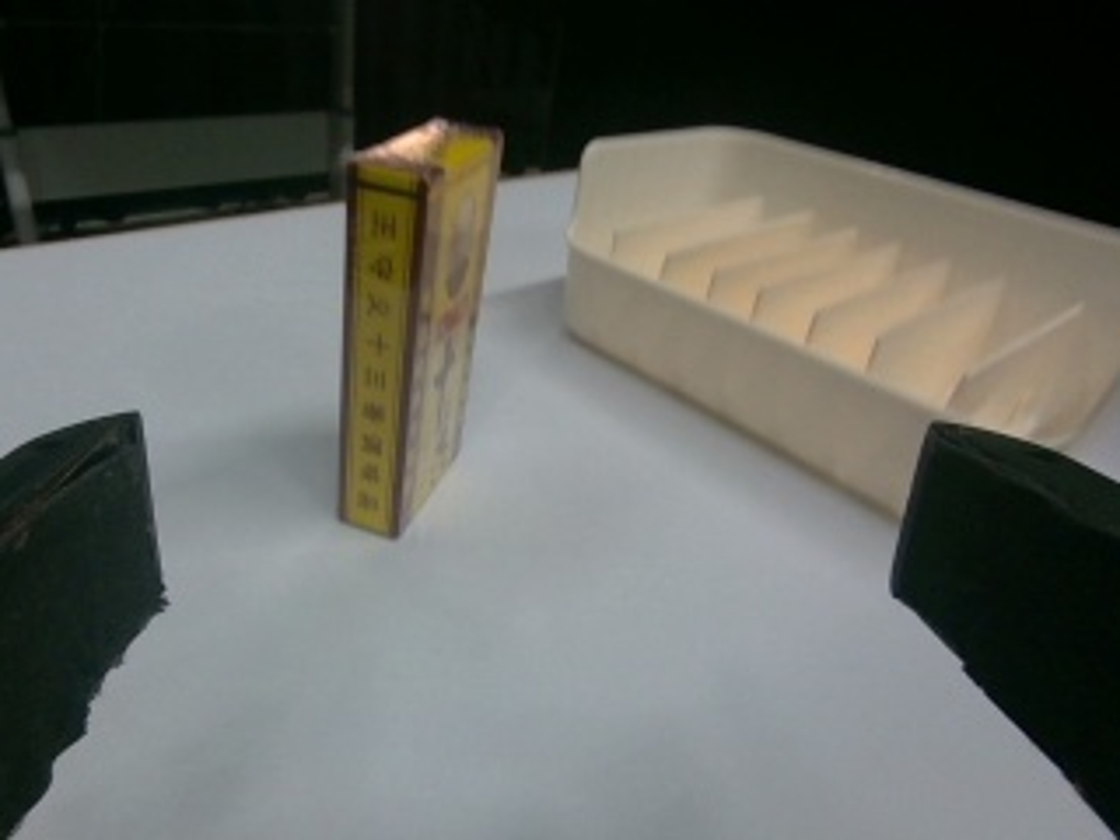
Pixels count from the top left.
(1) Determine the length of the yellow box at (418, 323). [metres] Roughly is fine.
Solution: It's about 0.13m long.
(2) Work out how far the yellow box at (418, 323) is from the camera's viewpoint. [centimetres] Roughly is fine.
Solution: Close to 21cm.
